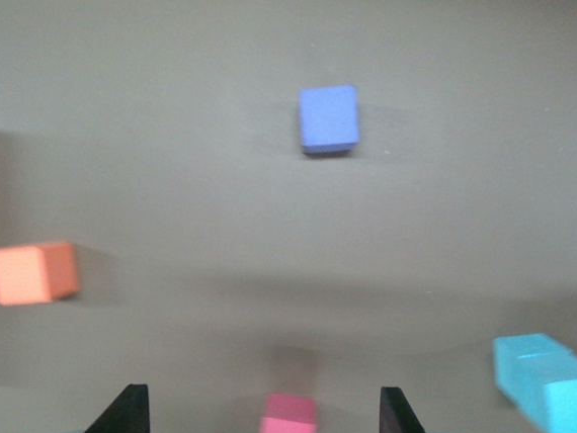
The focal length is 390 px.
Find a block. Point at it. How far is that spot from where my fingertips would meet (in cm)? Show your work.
Where the fingertips would meet: pixel (266, 395), depth ≈ 16.4 cm
Block: pixel (29, 273), depth ≈ 44.2 cm
Ahead = object depth − fingertip depth = 44.2 − 16.4 = 27.8 cm
Right of the fingertips ≈ -28.6 cm
Down from the fingertips ≈ -3.2 cm
Total distance = √(ahead² + right² + down²) = √(27.8² + (-28.6)² + (-3.2)²) = 40.0 cm
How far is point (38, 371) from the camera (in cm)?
52.3
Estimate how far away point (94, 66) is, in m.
0.47
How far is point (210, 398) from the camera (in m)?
0.52
